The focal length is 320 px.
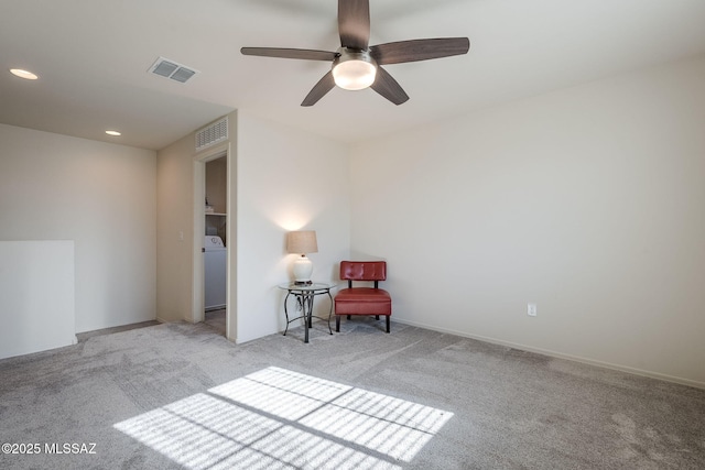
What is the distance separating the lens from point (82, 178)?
13.7 ft

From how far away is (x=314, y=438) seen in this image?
182cm

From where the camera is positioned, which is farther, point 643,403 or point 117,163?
point 117,163

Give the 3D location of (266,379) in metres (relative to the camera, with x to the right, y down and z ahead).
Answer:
(-0.68, 1.14, 2.55)

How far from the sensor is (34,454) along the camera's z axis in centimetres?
168

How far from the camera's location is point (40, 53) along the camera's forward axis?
2252 millimetres

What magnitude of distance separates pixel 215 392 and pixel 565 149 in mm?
3547

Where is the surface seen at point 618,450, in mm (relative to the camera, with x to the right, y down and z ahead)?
(1411, 1146, 1713)

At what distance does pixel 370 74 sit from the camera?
1.92 m

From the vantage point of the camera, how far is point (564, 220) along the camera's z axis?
9.61 ft

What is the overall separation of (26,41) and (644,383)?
4.98m

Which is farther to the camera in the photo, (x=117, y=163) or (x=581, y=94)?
(x=117, y=163)

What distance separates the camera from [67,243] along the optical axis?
3.30 meters

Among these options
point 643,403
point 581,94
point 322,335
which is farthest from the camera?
point 322,335

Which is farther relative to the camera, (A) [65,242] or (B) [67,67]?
(A) [65,242]

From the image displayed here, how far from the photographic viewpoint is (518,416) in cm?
203

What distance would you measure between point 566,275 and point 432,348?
55.5 inches

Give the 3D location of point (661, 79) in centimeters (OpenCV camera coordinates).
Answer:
(241, -121, 252)

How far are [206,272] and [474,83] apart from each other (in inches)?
171

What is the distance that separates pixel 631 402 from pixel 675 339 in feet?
2.35

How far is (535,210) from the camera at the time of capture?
309cm

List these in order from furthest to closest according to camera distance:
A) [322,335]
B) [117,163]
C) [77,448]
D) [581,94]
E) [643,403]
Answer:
[117,163]
[322,335]
[581,94]
[643,403]
[77,448]

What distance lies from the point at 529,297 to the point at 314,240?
2.31 meters
